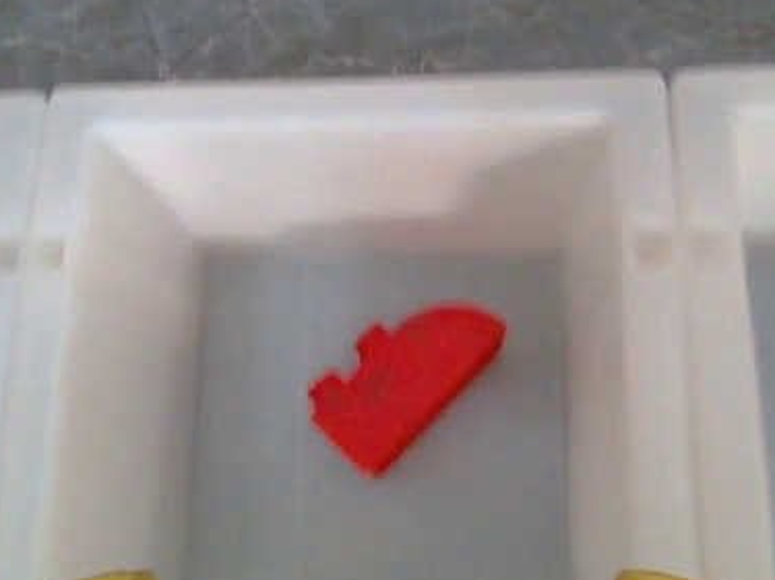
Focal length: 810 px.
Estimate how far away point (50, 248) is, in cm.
15.3
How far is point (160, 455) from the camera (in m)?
0.193
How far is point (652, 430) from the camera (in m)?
0.133
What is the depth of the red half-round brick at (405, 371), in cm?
18.4
